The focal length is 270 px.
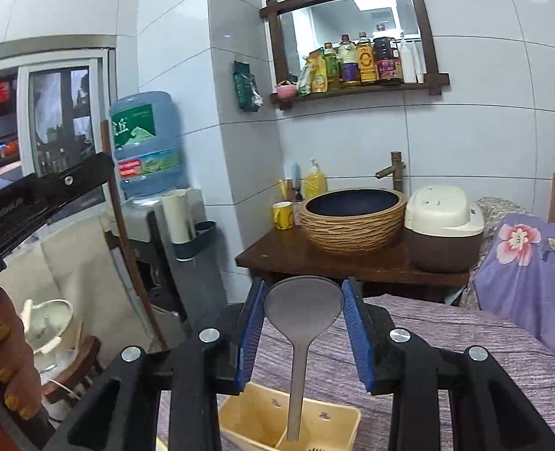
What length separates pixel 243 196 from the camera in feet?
3.366

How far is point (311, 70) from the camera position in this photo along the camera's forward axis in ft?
3.145

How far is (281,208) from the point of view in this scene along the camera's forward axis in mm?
1149

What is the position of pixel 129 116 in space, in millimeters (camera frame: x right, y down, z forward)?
(-528, -371, 774)

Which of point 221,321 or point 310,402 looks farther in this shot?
point 310,402

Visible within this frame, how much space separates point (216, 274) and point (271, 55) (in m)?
1.038

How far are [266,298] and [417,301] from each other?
1.812ft

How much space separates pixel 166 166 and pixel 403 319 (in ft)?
2.939

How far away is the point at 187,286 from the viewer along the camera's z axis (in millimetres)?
985

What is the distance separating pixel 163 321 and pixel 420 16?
1.642m

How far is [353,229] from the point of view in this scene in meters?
0.758

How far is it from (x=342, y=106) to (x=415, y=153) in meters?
0.365

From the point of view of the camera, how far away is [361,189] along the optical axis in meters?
1.045

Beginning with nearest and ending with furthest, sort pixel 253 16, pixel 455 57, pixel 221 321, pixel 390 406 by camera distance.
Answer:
pixel 221 321, pixel 390 406, pixel 455 57, pixel 253 16

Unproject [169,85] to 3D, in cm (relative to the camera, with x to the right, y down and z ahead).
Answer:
(-45.9, -56.4, 93.2)

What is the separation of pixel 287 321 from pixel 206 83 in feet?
3.136

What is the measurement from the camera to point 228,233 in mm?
1044

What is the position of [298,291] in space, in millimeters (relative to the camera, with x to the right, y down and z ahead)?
(9, 30, 121)

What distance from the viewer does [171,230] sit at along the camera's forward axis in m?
0.865

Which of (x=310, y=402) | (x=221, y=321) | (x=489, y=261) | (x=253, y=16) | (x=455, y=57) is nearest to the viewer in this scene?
(x=221, y=321)

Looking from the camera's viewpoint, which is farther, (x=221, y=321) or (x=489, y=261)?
(x=489, y=261)

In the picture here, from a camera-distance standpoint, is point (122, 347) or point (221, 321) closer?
point (221, 321)

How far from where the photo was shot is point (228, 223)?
3.369ft
